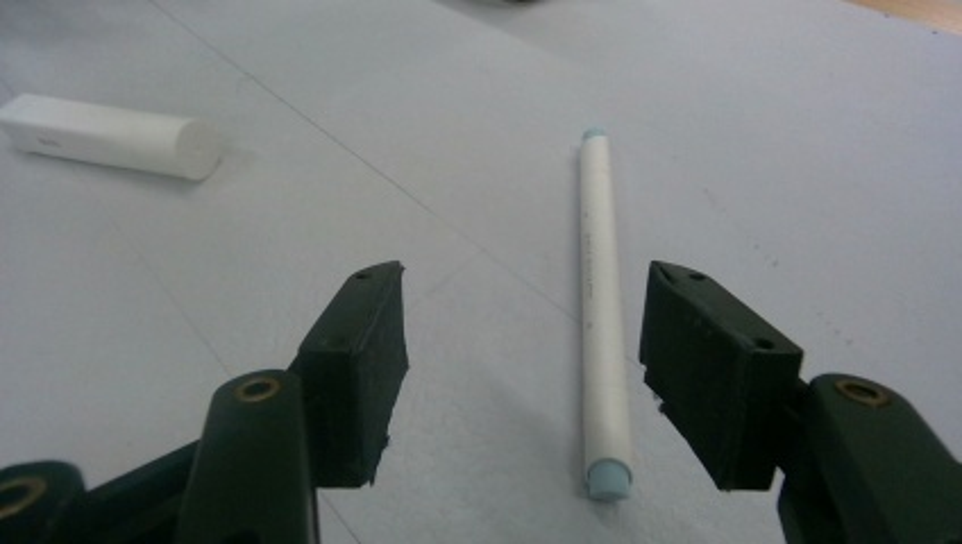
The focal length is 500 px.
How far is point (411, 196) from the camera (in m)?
0.202
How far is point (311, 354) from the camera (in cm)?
6.9
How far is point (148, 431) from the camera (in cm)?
14.4
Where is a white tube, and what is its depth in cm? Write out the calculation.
Position in the image: (107, 134)
Edges: (105, 164), (115, 108)
Size in pixels = √((115 - 105)² + (164 - 108)²) = 57 px
Actual size ≈ 2.3 cm
Depth = focal length · actual size / size in pixels = 500 · 2.3 / 57 = 20.2 cm
